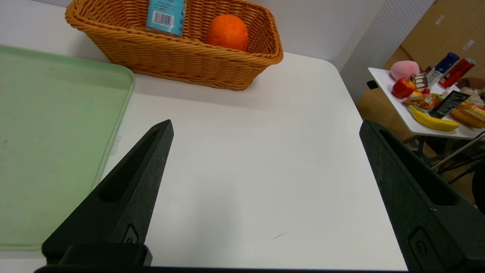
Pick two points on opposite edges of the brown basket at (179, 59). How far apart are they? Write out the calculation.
Physical size ≈ 26.9 cm
Edge pixels: (96, 44), (281, 44)
Apparent size = 281 - 96 = 185 px
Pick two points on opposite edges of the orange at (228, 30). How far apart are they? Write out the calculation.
Physical size ≈ 6.6 cm
Edge pixels: (208, 27), (247, 34)
Apparent size = sqrt((247 - 208)^2 + (34 - 27)^2) = 40 px
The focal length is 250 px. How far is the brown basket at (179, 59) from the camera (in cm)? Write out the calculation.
Distance = focal length * physical size / apparent size = 250 * 26.9 / 185 = 36.4 cm
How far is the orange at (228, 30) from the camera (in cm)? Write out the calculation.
Distance = focal length * physical size / apparent size = 250 * 6.6 / 40 = 41.2 cm
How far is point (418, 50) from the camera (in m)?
2.699
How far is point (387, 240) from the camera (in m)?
0.309
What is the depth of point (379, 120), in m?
1.885
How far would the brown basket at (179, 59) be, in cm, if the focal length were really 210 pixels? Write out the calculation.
Distance = focal length * physical size / apparent size = 210 * 26.9 / 185 = 30.5 cm
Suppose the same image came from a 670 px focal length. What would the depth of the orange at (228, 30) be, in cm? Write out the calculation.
Distance = focal length * physical size / apparent size = 670 * 6.6 / 40 = 110.5 cm
